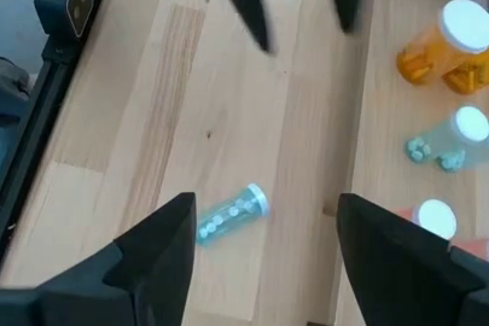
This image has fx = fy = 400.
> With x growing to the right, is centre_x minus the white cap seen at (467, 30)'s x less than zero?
yes
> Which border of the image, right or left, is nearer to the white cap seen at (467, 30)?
right
